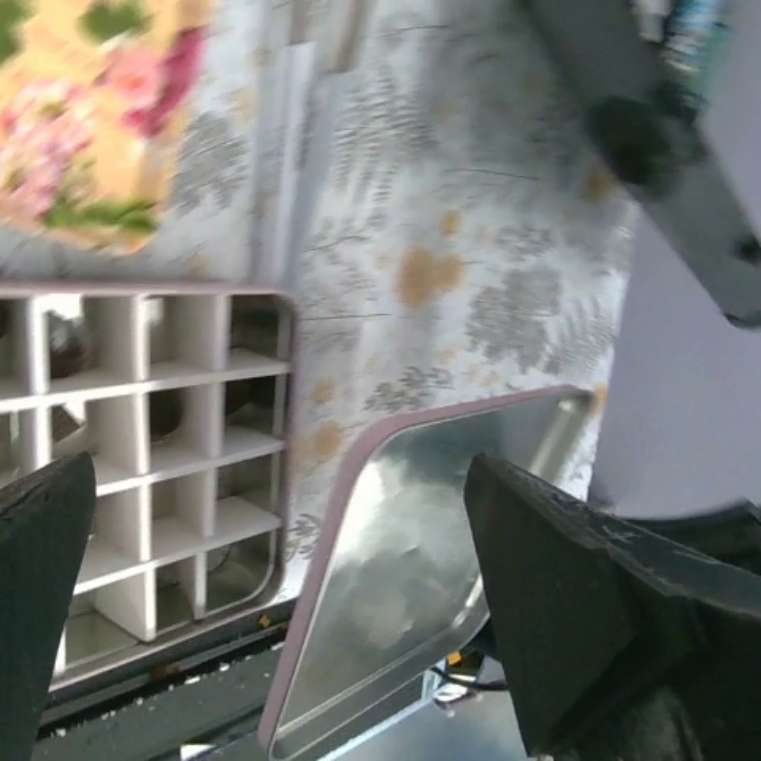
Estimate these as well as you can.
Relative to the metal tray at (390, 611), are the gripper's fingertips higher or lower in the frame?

In the frame, the gripper's fingertips appear higher than the metal tray at (390, 611).

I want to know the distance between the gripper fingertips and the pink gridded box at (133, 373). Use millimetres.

Straight-line range from the fingertips to the pink gridded box at (133, 373): 188 millimetres.

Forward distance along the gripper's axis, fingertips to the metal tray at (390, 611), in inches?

Projected onto the approach axis, the distance from the fingertips to the metal tray at (390, 611) comes to 2.0 inches.

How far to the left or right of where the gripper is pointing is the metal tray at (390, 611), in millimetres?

With respect to the gripper tips, the lateral displacement of the metal tray at (390, 611) is 50 millimetres to the right.

